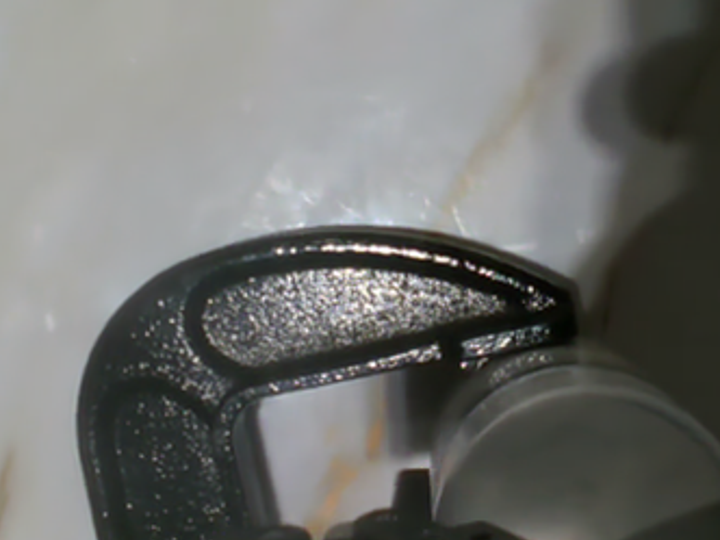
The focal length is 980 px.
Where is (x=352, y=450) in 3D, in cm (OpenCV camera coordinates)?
(-0.2, 5.1, 28.0)

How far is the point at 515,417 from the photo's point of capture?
0.199 meters

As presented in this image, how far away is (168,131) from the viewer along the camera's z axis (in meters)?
0.279

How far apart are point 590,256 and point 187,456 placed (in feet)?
0.406

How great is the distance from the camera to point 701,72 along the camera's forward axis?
0.265 meters

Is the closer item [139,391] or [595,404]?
[595,404]

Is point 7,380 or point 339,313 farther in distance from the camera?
point 7,380

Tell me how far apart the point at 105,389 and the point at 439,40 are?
5.18 inches

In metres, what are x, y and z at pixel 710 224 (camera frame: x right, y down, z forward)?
(0.097, -0.013, 0.267)

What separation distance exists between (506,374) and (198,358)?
8.4cm

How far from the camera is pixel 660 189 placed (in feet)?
0.879

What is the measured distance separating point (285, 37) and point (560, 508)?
0.149 m

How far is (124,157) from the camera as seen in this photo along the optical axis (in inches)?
11.04

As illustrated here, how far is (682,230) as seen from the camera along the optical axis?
268mm

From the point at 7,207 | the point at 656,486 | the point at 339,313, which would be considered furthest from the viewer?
the point at 7,207

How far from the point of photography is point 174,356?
0.266m

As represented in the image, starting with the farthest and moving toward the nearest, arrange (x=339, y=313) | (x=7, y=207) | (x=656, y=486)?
(x=7, y=207)
(x=339, y=313)
(x=656, y=486)

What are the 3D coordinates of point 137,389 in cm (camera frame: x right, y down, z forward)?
(-6.0, 3.2, 26.9)

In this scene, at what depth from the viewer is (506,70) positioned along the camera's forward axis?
269 millimetres

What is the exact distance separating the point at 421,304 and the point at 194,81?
0.295 ft

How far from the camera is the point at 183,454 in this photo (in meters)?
0.270

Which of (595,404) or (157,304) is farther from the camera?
(157,304)

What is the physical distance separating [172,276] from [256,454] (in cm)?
5.7
